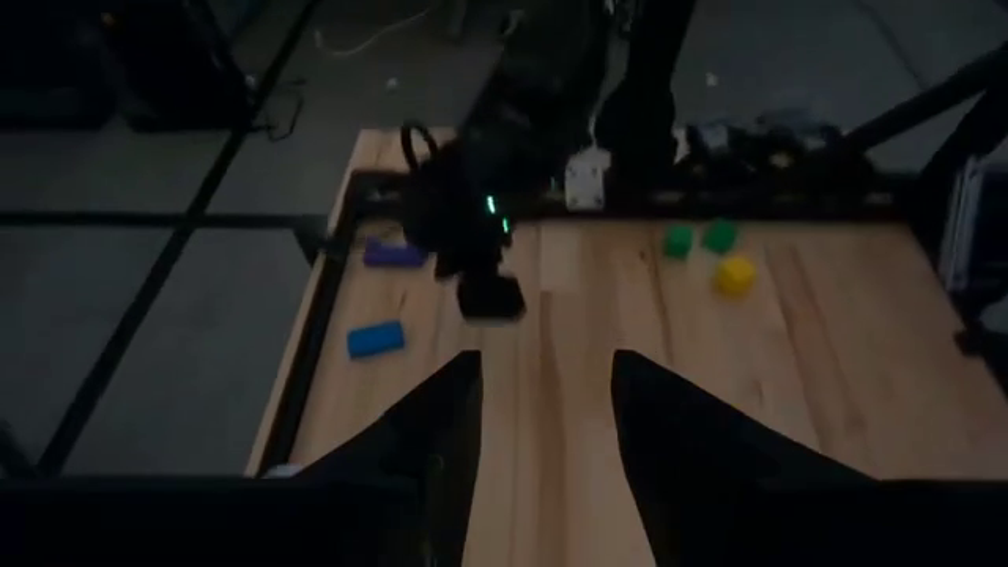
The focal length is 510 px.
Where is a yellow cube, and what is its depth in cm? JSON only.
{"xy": [736, 270], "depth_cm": 58.7}
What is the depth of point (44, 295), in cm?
172.3
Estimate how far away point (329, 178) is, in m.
2.016
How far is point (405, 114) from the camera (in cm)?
224.6
